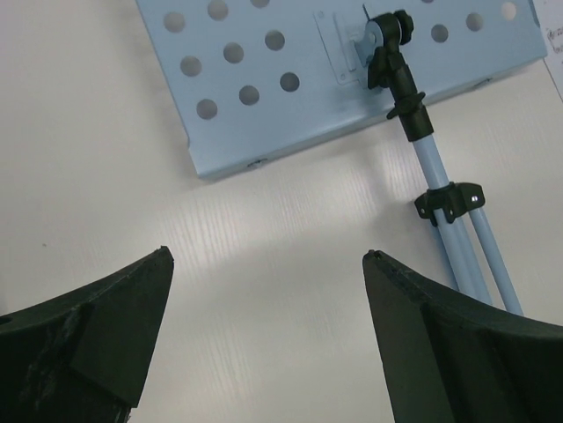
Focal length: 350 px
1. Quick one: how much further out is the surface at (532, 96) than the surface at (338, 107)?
Estimated 7 centimeters.
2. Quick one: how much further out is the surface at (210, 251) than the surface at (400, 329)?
Estimated 26 centimeters.
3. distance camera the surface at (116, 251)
I'd estimate 36 centimeters.
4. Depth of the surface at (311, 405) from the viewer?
I'd say 36 centimeters.
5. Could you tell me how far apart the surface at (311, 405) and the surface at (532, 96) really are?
About 45 centimeters, straight-line.
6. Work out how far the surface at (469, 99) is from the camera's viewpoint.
Roughly 41 centimeters from the viewpoint.
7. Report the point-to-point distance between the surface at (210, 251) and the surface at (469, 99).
Around 35 centimeters.
